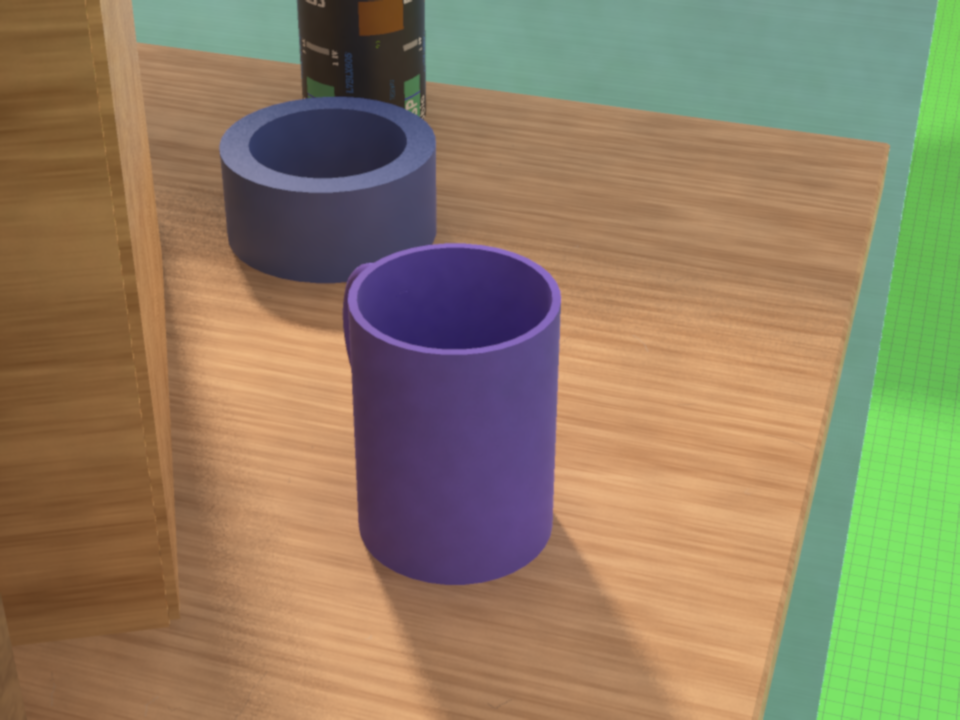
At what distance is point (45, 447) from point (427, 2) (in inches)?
26.18

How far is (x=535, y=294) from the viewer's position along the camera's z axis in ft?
1.915

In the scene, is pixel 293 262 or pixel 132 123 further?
pixel 293 262

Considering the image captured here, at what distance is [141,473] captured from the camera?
531mm

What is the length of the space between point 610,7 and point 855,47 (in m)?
0.162

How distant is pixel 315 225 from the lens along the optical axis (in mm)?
747

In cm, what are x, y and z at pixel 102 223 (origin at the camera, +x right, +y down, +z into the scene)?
(-11.1, -4.0, 47.9)

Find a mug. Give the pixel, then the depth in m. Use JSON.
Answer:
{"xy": [454, 410], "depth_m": 0.545}

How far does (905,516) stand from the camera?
1823 millimetres

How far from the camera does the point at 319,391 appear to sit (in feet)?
2.263

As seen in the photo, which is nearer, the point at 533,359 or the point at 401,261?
the point at 533,359

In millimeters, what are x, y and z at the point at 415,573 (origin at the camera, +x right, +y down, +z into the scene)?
(-23, 77, 589)

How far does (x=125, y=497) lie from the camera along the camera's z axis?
0.535m

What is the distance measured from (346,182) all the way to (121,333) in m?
0.260

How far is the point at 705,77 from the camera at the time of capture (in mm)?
1084

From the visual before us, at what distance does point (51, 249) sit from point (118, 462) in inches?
3.19

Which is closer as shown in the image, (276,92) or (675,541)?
(675,541)

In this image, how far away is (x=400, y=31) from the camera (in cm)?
85.3
